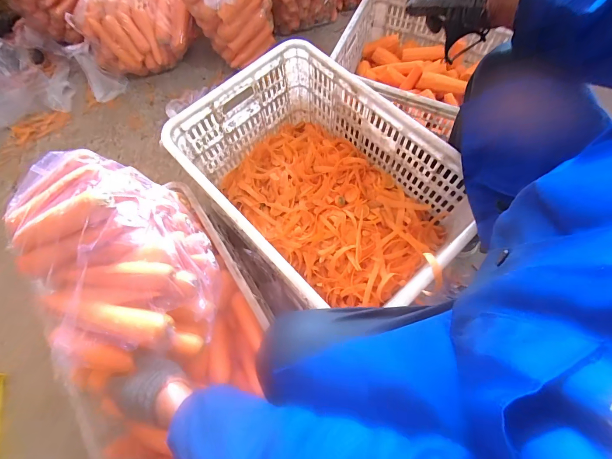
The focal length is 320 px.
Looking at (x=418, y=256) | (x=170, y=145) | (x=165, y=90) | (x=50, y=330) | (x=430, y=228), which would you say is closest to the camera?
(x=50, y=330)

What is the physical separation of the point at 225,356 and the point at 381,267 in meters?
0.399

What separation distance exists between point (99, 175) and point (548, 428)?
0.615 m

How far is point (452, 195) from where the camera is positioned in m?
0.712

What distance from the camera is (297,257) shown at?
2.668ft

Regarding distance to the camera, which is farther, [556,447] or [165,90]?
[165,90]

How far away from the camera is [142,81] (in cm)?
119.4

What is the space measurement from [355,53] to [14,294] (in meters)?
1.335

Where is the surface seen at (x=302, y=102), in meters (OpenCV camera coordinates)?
(-0.011, -0.372, 0.928)

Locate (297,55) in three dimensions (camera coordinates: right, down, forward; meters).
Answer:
(-0.020, -0.436, 0.793)

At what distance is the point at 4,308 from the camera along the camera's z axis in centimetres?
101.2

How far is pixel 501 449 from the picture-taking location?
19.5 cm

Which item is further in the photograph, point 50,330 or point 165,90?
point 165,90

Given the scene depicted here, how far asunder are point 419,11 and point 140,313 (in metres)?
0.623

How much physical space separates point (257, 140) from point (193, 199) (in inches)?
12.94

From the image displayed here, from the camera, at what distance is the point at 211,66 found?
142.8 cm

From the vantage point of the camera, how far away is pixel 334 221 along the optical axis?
810mm

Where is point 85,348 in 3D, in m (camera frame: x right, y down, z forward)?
(-0.321, 0.173, 0.460)

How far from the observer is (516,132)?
1.629 ft

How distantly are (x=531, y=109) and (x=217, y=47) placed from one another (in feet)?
3.323

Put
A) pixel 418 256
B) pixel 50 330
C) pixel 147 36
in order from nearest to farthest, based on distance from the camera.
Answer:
1. pixel 50 330
2. pixel 418 256
3. pixel 147 36

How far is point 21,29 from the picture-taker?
1.328 metres

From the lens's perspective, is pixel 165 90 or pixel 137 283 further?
pixel 165 90
